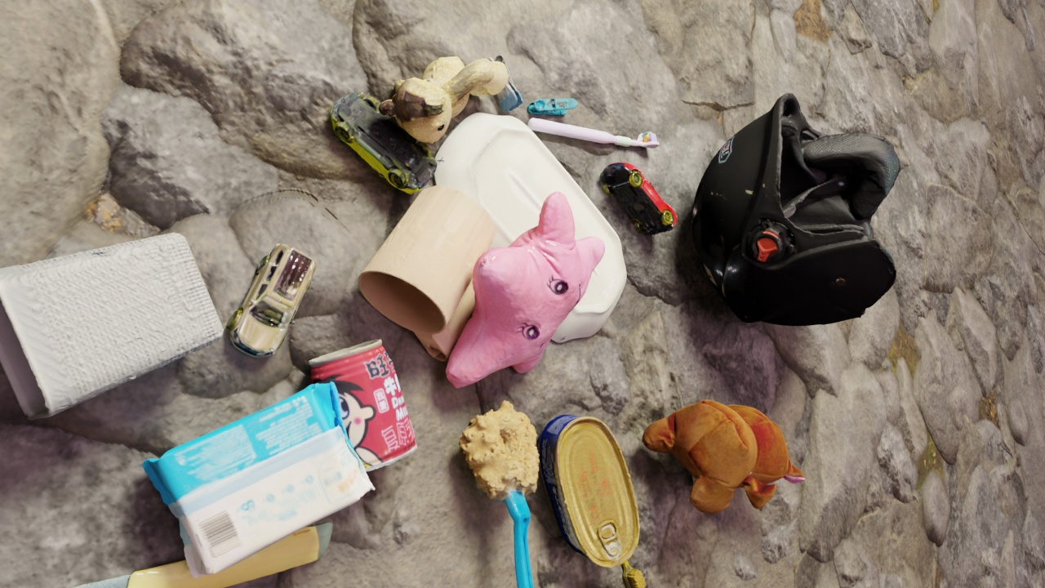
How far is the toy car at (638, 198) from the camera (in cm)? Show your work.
Edges: (609, 165), (665, 231)
Physical span ~ 10.0 cm
Span in pixels = sqrt((665 - 609)**2 + (231 - 165)**2) = 87 px
Focal length ~ 750 px
Depth = focal length * physical span / span in pixels = 750 * 10.0 / 87 = 86.2 cm
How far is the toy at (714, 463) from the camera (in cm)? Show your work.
Edges: (691, 404), (761, 508)
Physical span ~ 14.0 cm
Span in pixels = sqrt((761 - 691)**2 + (508 - 404)**2) = 125 px
Depth = focal length * physical span / span in pixels = 750 * 14.0 / 125 = 84.0 cm
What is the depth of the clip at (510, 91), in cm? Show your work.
Edges: (494, 58), (518, 107)
Physical span ~ 5.6 cm
Span in pixels = sqrt((518 - 494)**2 + (107 - 58)**2) = 55 px
Depth = focal length * physical span / span in pixels = 750 * 5.6 / 55 = 76.4 cm
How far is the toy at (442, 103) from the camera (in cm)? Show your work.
Edges: (408, 134), (501, 61)
Physical span ~ 10.8 cm
Span in pixels = sqrt((501 - 408)**2 + (134 - 61)**2) = 118 px
Depth = focal length * physical span / span in pixels = 750 * 10.8 / 118 = 68.6 cm
